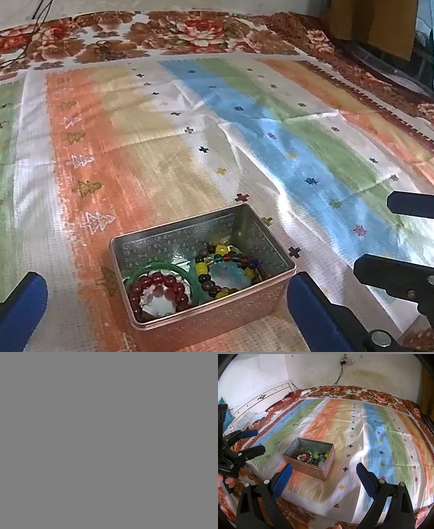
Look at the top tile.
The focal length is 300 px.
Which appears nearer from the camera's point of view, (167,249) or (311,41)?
(167,249)

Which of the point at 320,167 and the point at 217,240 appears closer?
the point at 217,240

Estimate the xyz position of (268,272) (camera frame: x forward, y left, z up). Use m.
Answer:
(0.270, -0.051, -0.090)

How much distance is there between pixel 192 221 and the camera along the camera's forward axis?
10.64 inches

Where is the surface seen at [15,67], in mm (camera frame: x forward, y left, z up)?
(682, 572, 335)

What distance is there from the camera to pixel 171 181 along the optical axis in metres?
0.407

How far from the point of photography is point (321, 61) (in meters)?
1.073

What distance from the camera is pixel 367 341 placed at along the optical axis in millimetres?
68

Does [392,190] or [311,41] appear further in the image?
[311,41]

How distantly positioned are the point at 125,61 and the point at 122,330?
0.734 m

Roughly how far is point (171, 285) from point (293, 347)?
0.134m

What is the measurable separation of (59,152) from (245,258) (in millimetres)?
328

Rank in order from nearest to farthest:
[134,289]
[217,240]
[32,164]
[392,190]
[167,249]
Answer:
1. [134,289]
2. [167,249]
3. [217,240]
4. [32,164]
5. [392,190]

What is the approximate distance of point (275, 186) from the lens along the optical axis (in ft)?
1.367

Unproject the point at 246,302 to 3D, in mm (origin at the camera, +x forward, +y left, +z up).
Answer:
(221, -26, -99)

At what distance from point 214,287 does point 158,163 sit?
0.220 meters

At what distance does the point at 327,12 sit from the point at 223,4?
0.490 m

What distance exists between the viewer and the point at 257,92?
0.704 meters

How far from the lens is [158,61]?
0.794 meters

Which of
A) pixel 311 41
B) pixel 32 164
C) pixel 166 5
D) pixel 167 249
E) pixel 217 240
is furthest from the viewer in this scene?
pixel 311 41

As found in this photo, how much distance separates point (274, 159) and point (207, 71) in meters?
0.405

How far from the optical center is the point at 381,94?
907mm

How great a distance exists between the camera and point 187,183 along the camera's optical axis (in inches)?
16.10
